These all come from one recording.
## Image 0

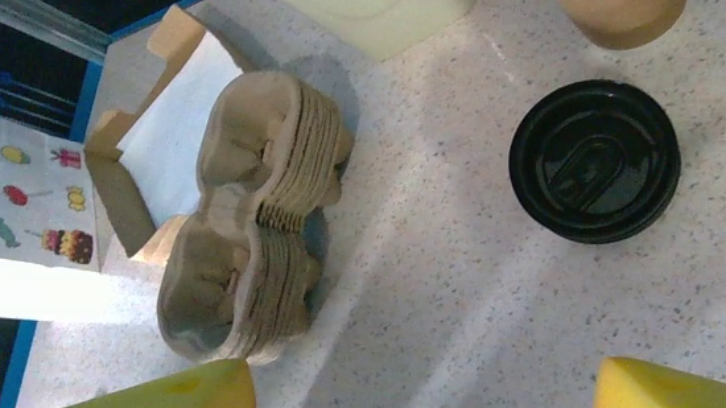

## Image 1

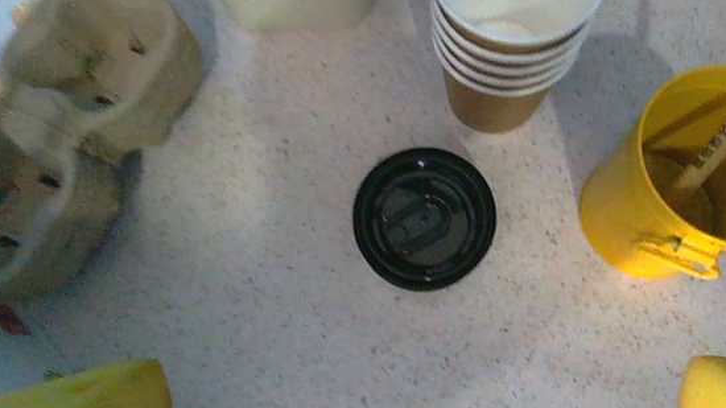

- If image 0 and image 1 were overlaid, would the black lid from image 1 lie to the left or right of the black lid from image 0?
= left
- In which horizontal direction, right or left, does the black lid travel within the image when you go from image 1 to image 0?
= right
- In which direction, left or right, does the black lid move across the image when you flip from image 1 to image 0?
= right
